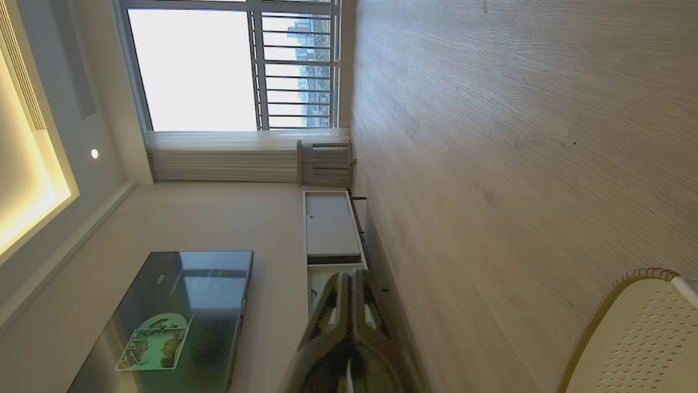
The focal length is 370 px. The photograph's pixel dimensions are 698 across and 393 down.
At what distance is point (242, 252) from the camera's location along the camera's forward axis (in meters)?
2.732

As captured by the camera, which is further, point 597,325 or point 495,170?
point 495,170

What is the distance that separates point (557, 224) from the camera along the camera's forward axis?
74.7 cm

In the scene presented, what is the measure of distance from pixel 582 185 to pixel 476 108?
1.631ft

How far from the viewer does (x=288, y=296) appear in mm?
2439

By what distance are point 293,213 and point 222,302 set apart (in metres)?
1.349

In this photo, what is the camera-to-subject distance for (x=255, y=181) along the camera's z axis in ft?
13.760

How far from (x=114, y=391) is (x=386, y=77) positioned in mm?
2198

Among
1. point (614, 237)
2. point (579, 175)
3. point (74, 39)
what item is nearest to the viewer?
point (614, 237)

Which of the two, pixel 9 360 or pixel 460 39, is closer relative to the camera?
pixel 460 39

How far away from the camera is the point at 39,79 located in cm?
303.9

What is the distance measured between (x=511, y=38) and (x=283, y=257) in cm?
228.5

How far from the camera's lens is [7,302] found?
95.70 inches

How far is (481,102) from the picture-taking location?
1.073 m

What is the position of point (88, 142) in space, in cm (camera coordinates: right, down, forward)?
(-257.9, -53.1, 372.6)

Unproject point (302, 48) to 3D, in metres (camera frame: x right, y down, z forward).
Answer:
(-0.498, -1.585, 4.189)

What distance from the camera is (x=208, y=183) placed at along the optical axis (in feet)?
13.845

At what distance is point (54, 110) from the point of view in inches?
131.25

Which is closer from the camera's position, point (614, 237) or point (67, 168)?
point (614, 237)

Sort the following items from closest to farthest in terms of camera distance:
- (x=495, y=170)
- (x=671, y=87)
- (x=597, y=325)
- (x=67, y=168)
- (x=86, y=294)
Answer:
(x=597, y=325) < (x=671, y=87) < (x=495, y=170) < (x=86, y=294) < (x=67, y=168)

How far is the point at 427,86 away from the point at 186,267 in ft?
6.591

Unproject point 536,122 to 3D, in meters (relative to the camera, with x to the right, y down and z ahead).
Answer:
(0.403, -0.157, 0.819)

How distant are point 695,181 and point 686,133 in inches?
2.54
